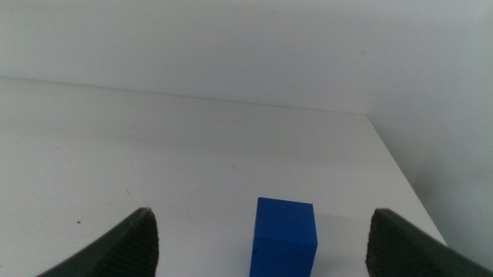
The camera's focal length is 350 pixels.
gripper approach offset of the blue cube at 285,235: 12.4 centimetres.
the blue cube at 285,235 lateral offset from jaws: Right by 2.4 centimetres.
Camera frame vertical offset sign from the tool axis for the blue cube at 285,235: Down.
